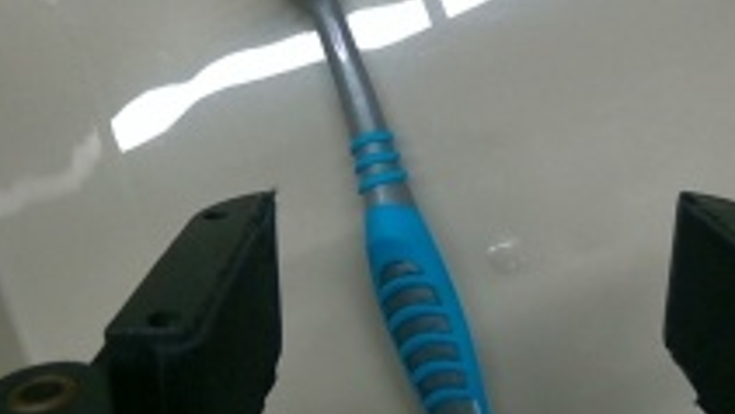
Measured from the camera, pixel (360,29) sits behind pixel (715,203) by 46 mm.
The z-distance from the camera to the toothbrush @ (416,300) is 125 mm.
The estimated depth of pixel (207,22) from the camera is 137 mm.
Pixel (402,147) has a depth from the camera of 135 mm.
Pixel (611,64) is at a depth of 133 mm.
